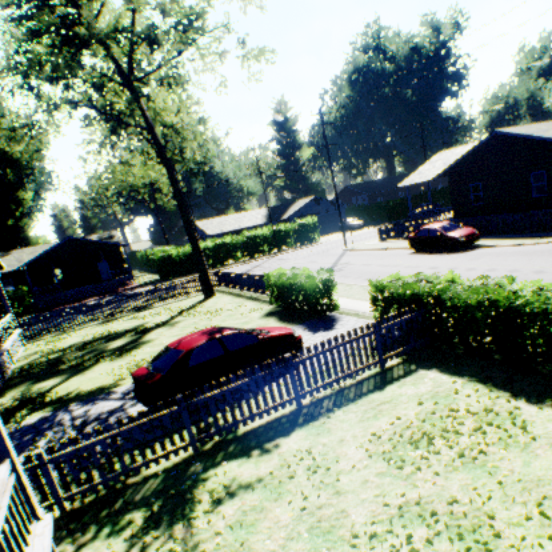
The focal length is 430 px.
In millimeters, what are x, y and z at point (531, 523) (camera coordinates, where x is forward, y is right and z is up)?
(4836, 3252, -3152)

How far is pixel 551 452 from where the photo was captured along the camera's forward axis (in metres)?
5.99

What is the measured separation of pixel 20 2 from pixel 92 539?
23.0 metres

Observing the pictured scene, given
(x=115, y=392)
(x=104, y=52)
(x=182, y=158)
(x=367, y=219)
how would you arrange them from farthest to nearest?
(x=367, y=219) → (x=182, y=158) → (x=104, y=52) → (x=115, y=392)

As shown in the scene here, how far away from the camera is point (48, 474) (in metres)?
7.77

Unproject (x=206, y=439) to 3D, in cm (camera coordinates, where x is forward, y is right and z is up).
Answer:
(934, -151, -365)

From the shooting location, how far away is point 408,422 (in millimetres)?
7906

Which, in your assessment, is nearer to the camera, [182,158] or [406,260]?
[406,260]

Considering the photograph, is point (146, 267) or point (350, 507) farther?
point (146, 267)

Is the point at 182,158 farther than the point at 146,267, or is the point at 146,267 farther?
the point at 146,267

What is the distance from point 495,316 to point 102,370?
47.8 feet

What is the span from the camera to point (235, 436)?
29.9 feet

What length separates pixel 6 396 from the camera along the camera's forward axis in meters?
16.7

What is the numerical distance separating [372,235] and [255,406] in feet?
128

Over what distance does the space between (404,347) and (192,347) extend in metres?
5.62

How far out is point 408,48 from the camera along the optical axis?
256 feet

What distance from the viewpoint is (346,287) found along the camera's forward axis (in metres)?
21.7

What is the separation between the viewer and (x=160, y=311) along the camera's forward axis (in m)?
28.1

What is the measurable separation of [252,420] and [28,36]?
24.2 metres

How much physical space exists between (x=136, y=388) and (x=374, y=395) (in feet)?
20.8

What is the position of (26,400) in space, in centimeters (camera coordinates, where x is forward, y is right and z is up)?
(1553, -862, -445)

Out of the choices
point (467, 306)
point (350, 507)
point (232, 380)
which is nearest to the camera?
point (350, 507)

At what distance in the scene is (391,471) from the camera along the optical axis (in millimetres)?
6577
